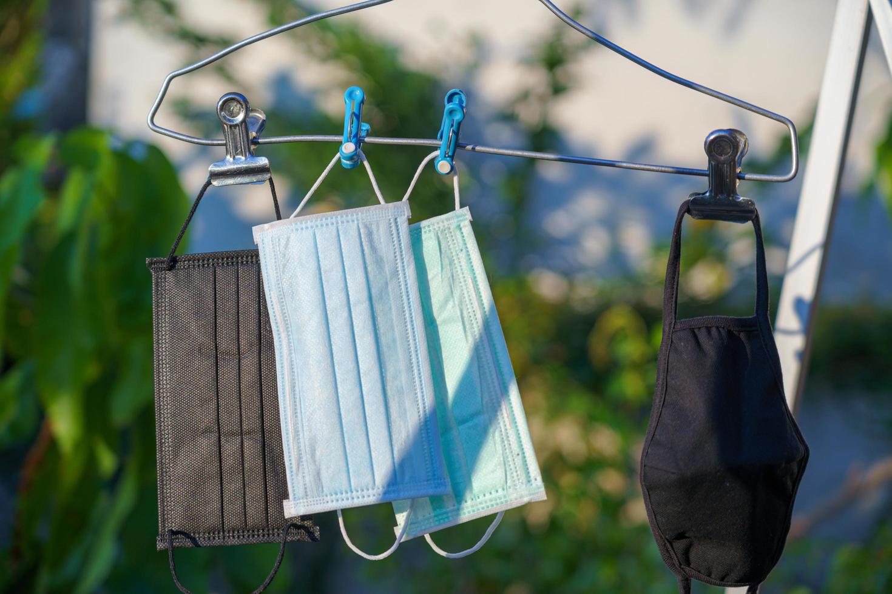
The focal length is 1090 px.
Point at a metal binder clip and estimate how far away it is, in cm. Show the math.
Position in the image: (240, 143)
Opposite edges: (238, 93), (241, 182)
Size in pixels = sqrt((241 - 238)^2 + (182 - 93)^2) = 89 px
Physical size ≈ 5.6 cm
Depth = focal length * physical size / size in pixels = 1090 * 5.6 / 89 = 68.6 cm
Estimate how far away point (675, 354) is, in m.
0.67
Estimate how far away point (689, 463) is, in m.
0.65
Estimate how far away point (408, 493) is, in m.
0.67
